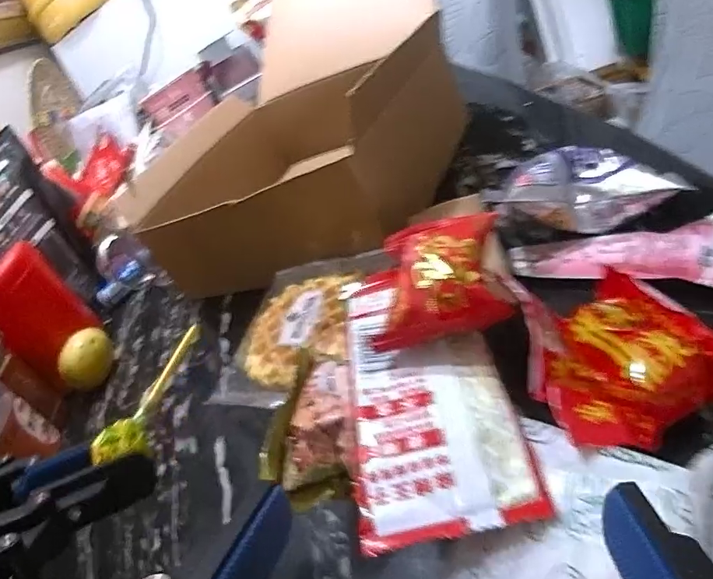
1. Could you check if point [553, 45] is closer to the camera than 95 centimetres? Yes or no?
No
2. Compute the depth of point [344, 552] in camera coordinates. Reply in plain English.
The depth of point [344, 552] is 0.186 metres.
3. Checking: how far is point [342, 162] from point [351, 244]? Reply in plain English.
The straight-line distance between point [342, 162] and point [351, 244] is 0.062 metres.
